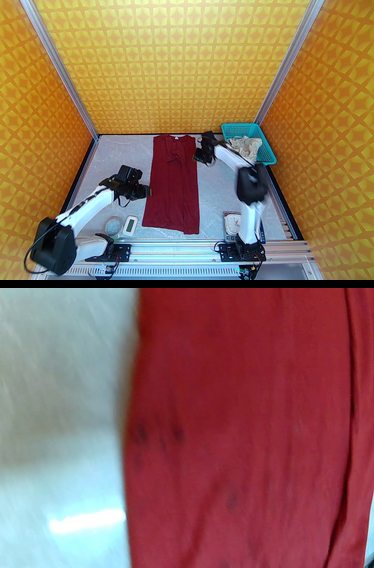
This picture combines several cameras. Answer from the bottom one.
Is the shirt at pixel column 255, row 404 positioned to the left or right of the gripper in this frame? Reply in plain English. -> Relative to my fingers, the shirt at pixel column 255, row 404 is on my right.
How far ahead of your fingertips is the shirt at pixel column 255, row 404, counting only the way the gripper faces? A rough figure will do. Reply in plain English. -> The forward distance from the fingertips along the gripper's pointing direction to the shirt at pixel column 255, row 404 is 0.11 m.
